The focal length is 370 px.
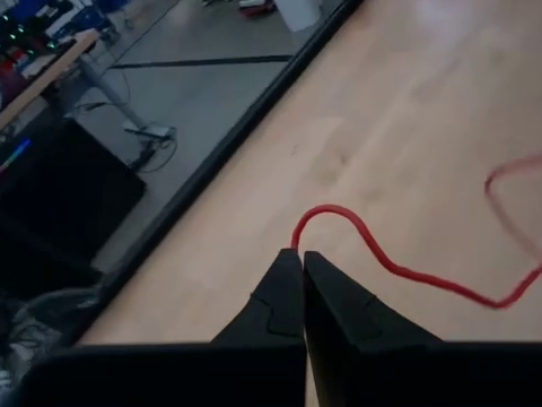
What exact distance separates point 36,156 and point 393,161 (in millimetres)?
1877

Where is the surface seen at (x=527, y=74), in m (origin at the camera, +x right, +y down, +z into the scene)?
(0.235, -0.119, 0.332)

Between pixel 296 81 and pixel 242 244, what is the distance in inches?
10.60

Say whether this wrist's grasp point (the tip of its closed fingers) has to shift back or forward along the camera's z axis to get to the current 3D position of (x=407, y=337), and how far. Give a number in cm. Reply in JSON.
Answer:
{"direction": "back", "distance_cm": 5.0}

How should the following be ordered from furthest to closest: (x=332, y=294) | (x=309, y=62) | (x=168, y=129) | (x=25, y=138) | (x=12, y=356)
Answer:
(x=168, y=129)
(x=25, y=138)
(x=12, y=356)
(x=309, y=62)
(x=332, y=294)

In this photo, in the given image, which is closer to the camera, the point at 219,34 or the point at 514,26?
the point at 514,26

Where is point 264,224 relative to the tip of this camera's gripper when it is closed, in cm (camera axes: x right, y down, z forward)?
(-1.7, 0.2, 27.3)

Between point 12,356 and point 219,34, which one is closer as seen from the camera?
point 12,356

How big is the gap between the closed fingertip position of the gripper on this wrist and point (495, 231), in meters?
0.21

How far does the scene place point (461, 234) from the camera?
27.2cm

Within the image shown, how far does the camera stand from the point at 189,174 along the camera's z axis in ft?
6.79

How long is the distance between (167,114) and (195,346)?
9.505ft

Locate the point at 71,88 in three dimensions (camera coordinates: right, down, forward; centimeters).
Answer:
(-127.1, -73.1, 232.5)

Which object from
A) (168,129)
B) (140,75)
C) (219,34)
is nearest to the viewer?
(168,129)

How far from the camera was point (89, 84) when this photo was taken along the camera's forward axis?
242.7 centimetres

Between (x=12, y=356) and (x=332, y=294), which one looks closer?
(x=332, y=294)

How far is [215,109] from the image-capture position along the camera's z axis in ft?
7.92

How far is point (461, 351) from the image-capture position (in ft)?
0.12

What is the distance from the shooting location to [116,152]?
9.003ft

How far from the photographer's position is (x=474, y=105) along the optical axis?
0.34m

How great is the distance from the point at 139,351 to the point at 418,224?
0.29m

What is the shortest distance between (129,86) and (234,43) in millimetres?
1312

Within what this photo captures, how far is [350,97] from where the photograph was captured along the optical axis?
0.44 m

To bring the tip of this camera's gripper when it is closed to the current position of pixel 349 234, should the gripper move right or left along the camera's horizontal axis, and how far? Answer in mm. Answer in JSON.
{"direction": "right", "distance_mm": 59}

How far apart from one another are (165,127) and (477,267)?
2.53 m

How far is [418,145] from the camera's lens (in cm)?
34.5

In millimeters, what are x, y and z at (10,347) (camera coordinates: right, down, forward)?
(-1350, 747, 1873)
